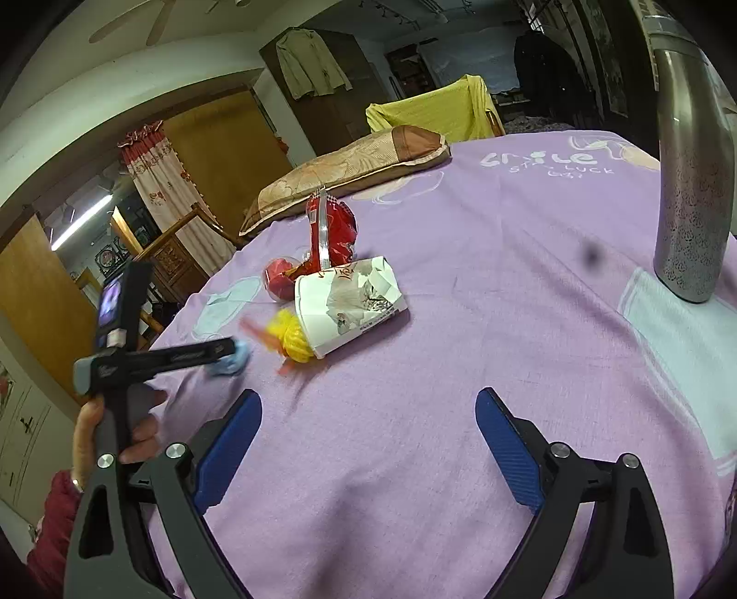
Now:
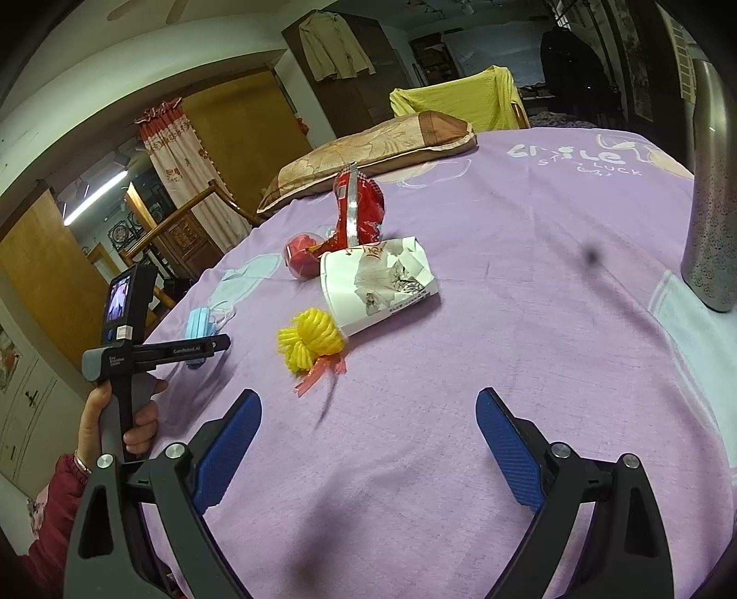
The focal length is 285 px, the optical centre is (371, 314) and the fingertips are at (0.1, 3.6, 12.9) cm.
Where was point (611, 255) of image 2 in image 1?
[579, 257]
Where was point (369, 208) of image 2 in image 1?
[340, 230]
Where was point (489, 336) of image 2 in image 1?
[457, 348]
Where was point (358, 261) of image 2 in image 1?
[330, 283]
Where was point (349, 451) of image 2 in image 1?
[327, 463]
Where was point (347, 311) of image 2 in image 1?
[320, 332]
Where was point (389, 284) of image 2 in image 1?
[359, 304]
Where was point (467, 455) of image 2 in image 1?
[436, 463]
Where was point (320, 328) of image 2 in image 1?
[300, 347]
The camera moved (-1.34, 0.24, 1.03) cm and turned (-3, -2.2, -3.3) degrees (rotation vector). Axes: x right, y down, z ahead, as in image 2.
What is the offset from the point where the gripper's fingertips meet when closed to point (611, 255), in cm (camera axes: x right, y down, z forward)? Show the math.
Match in image 1: (579, 257)
Lens distortion: too large to triangulate
Depth ≈ 16.7 cm
Right of the camera ≈ 19.7 cm
Down from the camera ≈ -4.9 cm
From the fingertips = (right, down, depth) - fingertips = (19.7, -4.9, 16.7) - (0.1, 3.6, 12.9) = (19.6, -8.5, 3.8) cm
If I closed now, would that point be between the fingertips? no
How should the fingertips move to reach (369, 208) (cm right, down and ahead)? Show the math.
Match in image 1: (340, 230)
Lens distortion: small
With the camera's turn undone = (340, 230) rotated by (3, 2.2, 3.3) degrees = (356, 212)
Parallax in x = 356 - 369 = -13 px
Pixels from centre = 356 - 371 = -15 px
Depth = (focal length × move right - pixels from centre × move ahead) / parallax = (285 × (-1.34) - (-15) × 1.03) / (-13) = (-381.9 - (-15.45)) / (-13) = -366.45 / (-13) = 28.2 cm
Right of the camera ≈ -0.2 cm
Down from the camera ≈ -11.0 cm
From the fingertips = (right, down, depth) - fingertips = (-0.2, -11.0, 28.2) - (0.1, 3.6, 12.9) = (-0.3, -14.6, 15.3) cm
If I closed now, would that point be between the fingertips? no
